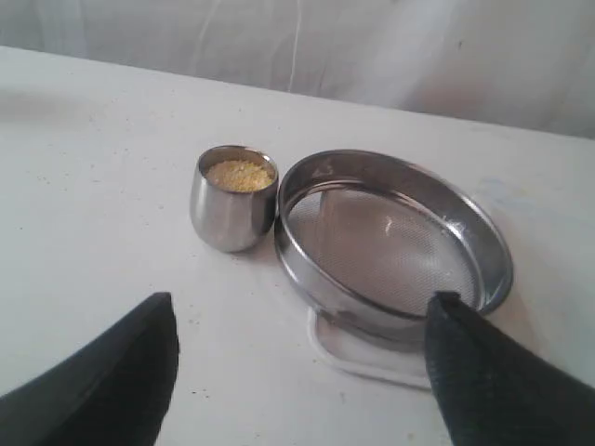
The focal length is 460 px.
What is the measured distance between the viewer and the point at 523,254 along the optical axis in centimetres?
48.3

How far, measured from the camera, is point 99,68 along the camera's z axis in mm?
626

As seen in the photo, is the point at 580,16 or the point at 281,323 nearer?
the point at 281,323

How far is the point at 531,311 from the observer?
42.0 centimetres

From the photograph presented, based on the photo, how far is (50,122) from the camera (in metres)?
0.509

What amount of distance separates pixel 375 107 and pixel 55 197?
0.465 metres

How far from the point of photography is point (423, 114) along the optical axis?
710 mm

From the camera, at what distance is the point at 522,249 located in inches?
19.19

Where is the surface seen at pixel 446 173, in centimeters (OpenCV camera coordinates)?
(18.9, -3.7, 57.9)

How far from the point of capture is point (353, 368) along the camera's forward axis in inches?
13.27

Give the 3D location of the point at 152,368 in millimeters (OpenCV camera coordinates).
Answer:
(-31, 36, 100)

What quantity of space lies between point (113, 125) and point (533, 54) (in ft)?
1.998

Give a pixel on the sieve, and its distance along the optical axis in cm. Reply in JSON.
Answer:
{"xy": [358, 300], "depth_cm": 32.6}

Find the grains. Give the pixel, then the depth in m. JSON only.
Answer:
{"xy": [239, 175], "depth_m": 0.404}

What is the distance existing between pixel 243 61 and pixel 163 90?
16.3cm

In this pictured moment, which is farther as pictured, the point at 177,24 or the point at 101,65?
the point at 177,24

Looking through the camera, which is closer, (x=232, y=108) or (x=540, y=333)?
(x=540, y=333)

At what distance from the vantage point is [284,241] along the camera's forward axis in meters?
0.361

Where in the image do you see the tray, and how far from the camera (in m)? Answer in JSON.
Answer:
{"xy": [358, 358], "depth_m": 0.348}

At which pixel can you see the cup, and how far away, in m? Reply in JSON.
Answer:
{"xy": [232, 215], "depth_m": 0.372}

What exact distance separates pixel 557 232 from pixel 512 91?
305 millimetres
